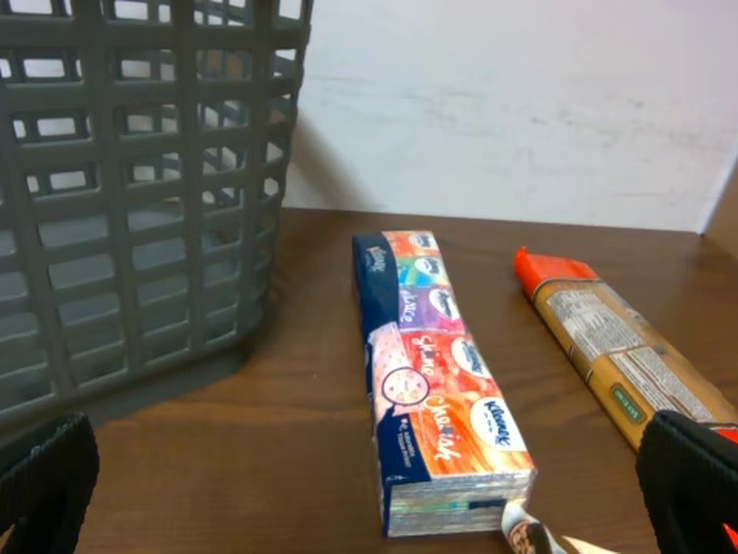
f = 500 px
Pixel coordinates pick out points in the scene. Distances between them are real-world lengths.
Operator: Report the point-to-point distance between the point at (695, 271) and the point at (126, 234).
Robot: About 0.607 metres apart.
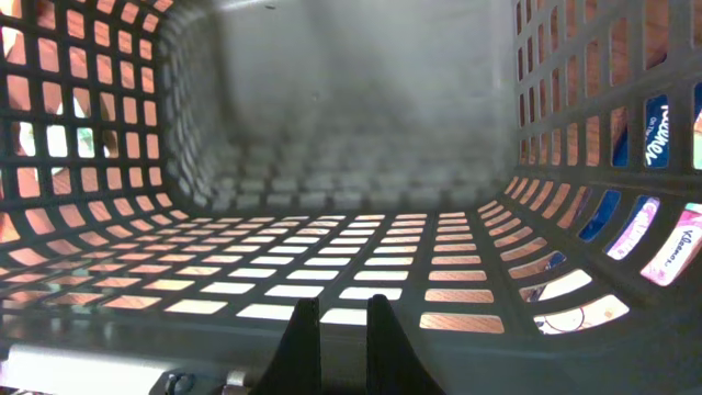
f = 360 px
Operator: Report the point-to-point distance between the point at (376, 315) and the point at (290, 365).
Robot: About 0.022 metres apart.
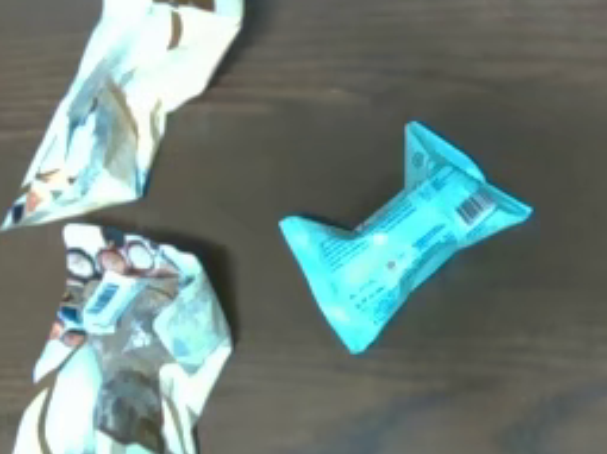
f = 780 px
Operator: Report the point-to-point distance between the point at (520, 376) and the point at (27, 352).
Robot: About 0.298 metres apart.
